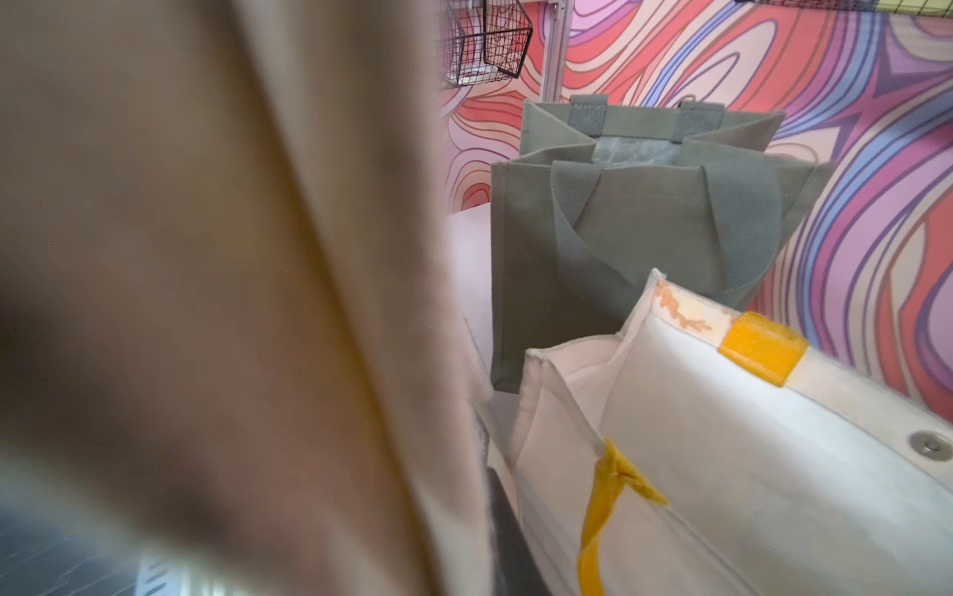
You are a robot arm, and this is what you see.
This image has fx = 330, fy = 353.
**Question:** Looking at this wrist-camera photo, should the end effector go up or down to be pointed right at the bag at (680,199)?
A: up
B: down
**Answer:** A: up

**Question:** Tool tip moves 300 mm along its heading. Still short of the bag at (680,199) afterwards?
A: Yes
B: No
**Answer:** B: No

**Question:** How far left or right should I steer the arm to line up with the bag at (680,199)?
A: left 182 mm
B: right 182 mm
**Answer:** B: right 182 mm

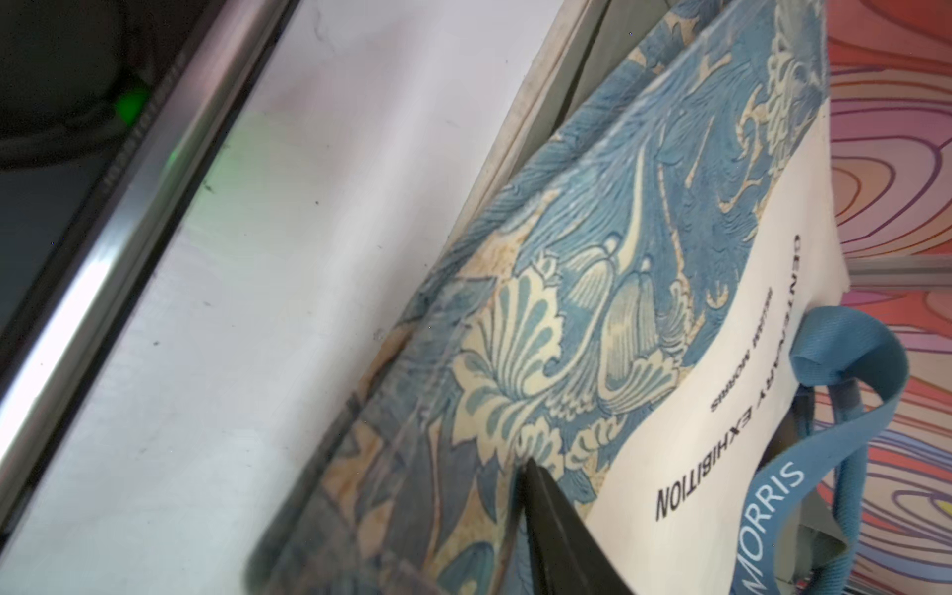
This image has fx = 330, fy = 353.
**Question:** Looking at this wrist-camera photo, should the end effector go up or down to be pointed right at the printed cloth tote at (606,313)?
A: down
B: up
**Answer:** B: up

**Question:** Tool tip moves 90 mm along its heading. Still short of the printed cloth tote at (606,313) afterwards?
A: Yes
B: No
**Answer:** B: No

**Question:** How far left or right should I steer the arm to line up with the printed cloth tote at (606,313)?
A: left 50 mm
B: right 50 mm
**Answer:** B: right 50 mm

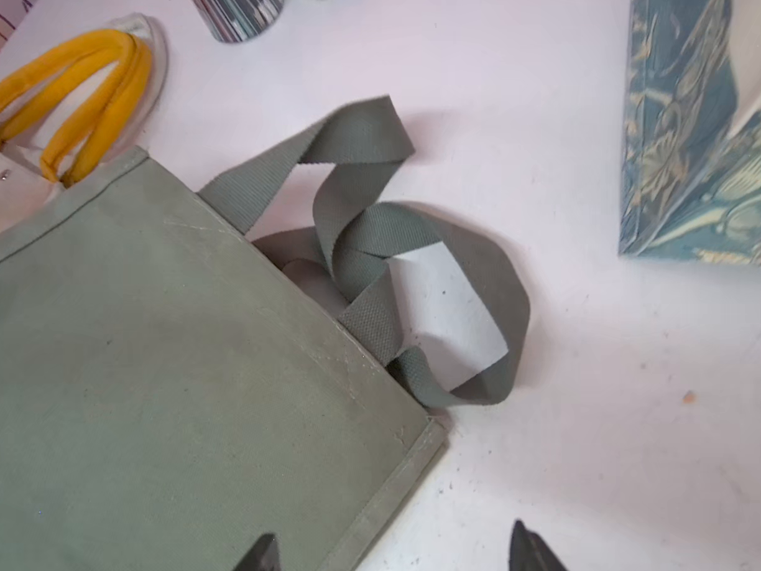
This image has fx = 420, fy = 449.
**Question:** Tool tip moves 50 mm along its heading. Still short of the canvas bag at (71,445) afterwards?
A: Yes
B: No
**Answer:** A: Yes

**Question:** How far left or right should I steer the arm to line up with the canvas bag at (71,445)?
A: left 162 mm
B: right 162 mm
**Answer:** A: left 162 mm

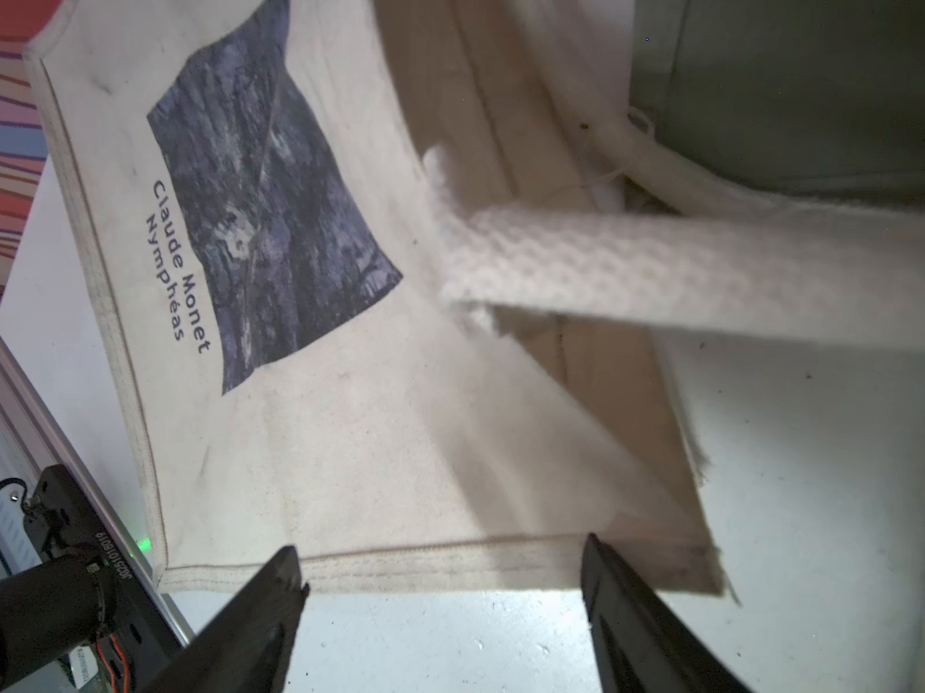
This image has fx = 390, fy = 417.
**Question:** Tool tip moves 100 mm along its heading. Still short of the canvas bag at (361,429) afterwards?
A: No
B: Yes
**Answer:** A: No

**Question:** How far left or right should I steer the arm to line up with the canvas bag at (361,429)?
A: right 42 mm
B: left 42 mm
**Answer:** B: left 42 mm

